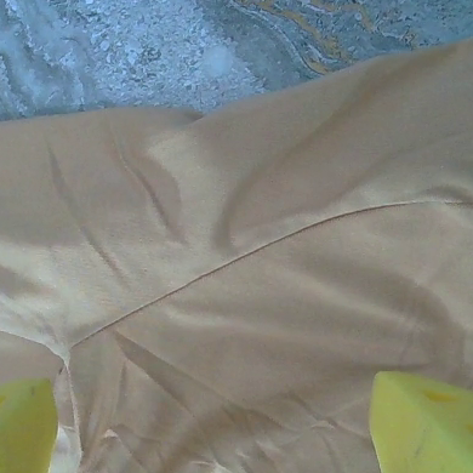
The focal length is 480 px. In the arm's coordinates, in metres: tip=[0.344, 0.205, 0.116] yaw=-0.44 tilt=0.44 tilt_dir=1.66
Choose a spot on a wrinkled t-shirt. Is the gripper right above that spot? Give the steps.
Wrinkled t-shirt: at (279, 267)
Where the gripper would land: (267, 294)
Error right in the image ≈ 0.005 m
Error up in the image ≈ 0.010 m
Image right, in the arm's axes = (cos(yaw), sin(yaw)) = (cos(-0.44), sin(-0.44)) = (0.905, -0.426)
Image up, in the arm's axes = (-sin(yaw), cos(yaw)) = (0.426, 0.905)
Move = error right × image right + error up × image up = 0.005 × (0.905, -0.426) + 0.010 × (0.426, 0.905) = (0.009, 0.007) m
Goal = tip + move = (0.344, 0.205) + (0.009, 0.007) = (0.353, 0.212) m
Length of the move = √(0.009² + 0.007²) = 0.011 m
Lined up (within 0.02 m)? 0.011 < 0.02, so yes
